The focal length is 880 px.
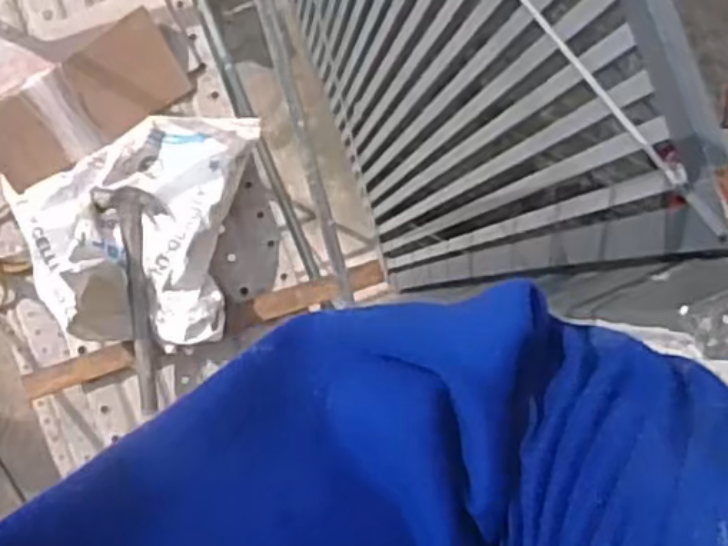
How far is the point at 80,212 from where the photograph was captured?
1.330 meters

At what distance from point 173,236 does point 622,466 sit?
115.7 centimetres

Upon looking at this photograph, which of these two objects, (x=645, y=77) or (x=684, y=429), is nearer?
(x=684, y=429)

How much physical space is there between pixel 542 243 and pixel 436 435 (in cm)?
256.7

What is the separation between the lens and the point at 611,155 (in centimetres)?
213.6

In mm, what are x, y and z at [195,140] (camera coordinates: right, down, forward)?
(-264, -207, 1377)

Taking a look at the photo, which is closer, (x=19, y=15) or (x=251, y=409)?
(x=251, y=409)

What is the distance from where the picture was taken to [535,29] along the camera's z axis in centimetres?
228.6

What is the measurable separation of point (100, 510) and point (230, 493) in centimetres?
3.2

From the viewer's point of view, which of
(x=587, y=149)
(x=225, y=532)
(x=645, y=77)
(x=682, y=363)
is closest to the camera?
(x=225, y=532)

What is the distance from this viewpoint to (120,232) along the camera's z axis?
1329 mm

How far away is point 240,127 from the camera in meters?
1.366

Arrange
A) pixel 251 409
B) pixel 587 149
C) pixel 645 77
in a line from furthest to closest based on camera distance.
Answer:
1. pixel 587 149
2. pixel 645 77
3. pixel 251 409

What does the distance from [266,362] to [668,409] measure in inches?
4.17

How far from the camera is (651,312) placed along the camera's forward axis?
1738 mm

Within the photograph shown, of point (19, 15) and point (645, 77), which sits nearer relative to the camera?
point (19, 15)

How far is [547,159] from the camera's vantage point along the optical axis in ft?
8.596

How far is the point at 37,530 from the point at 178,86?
1.258 meters

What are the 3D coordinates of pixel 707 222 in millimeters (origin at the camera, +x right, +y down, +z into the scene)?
(693, -103, 1798)

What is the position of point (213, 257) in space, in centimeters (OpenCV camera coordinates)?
(-23.5, -2.3, 137.8)

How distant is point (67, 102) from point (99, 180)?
0.127m

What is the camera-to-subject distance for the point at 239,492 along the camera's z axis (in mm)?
217

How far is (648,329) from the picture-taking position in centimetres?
165.5
